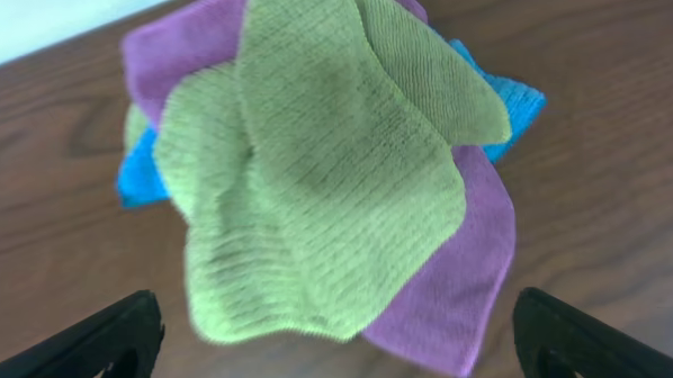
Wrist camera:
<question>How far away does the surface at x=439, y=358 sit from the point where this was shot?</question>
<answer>0.210 metres.</answer>
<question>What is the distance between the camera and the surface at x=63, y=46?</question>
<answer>Roughly 0.296 metres.</answer>
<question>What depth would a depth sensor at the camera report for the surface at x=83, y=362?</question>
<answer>It's roughly 0.071 metres from the lens.</answer>
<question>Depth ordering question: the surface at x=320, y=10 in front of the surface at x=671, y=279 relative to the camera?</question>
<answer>yes</answer>
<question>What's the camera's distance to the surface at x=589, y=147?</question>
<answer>Maybe 0.255 metres.</answer>
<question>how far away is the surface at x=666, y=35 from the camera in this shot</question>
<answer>It's roughly 0.267 metres from the lens.</answer>
